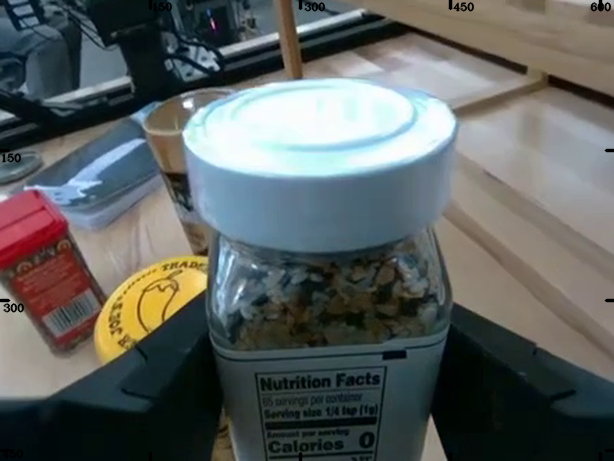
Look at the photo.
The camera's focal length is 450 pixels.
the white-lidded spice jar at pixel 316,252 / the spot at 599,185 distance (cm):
32
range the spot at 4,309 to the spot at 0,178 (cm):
23
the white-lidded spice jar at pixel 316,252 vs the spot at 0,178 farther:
spot at 0,178
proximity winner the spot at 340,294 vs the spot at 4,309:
spot at 340,294
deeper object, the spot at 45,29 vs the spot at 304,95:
spot at 45,29
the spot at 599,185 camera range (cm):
32
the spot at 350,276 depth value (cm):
7
